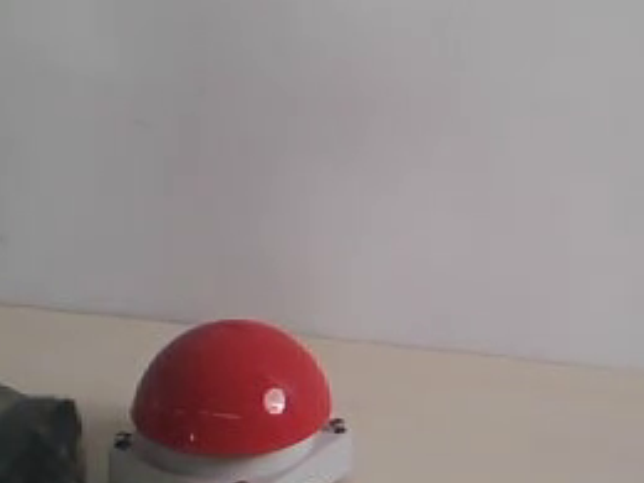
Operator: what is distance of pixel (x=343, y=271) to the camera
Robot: 0.719 m.
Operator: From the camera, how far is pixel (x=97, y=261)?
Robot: 0.754 m.
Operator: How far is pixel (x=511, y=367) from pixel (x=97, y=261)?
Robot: 0.258 m.
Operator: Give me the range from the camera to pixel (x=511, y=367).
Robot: 0.700 m.
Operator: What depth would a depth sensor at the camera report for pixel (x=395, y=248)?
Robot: 0.706 m.
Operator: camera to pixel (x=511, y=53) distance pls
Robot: 0.648 m.
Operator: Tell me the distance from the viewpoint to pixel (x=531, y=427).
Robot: 0.636 m.
